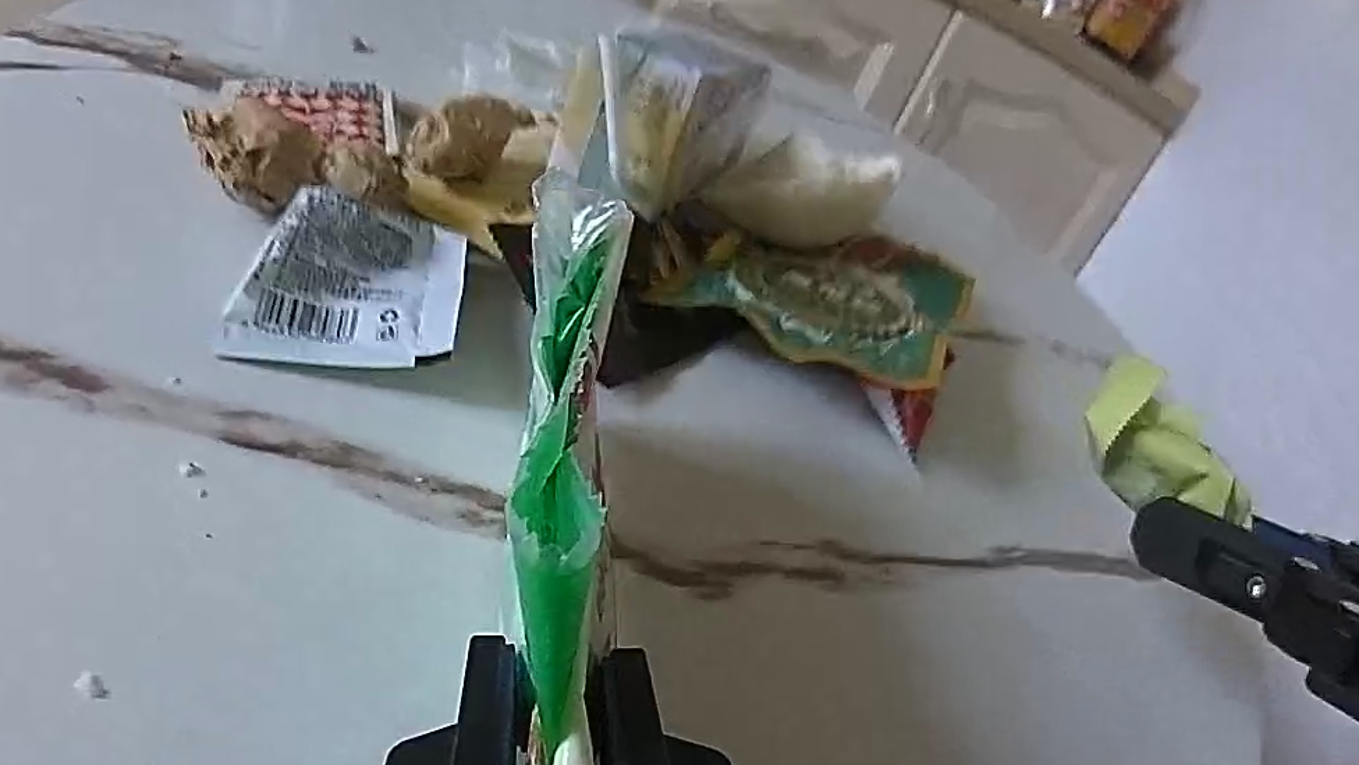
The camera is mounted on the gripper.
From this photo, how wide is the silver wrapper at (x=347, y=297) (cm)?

Approximately 7.2 cm.

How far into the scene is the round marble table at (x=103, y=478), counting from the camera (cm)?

About 21.7 cm.

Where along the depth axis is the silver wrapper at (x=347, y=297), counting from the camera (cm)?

I'd estimate 28.5 cm.

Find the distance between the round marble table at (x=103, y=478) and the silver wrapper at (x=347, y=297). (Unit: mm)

My estimate is 103 mm.

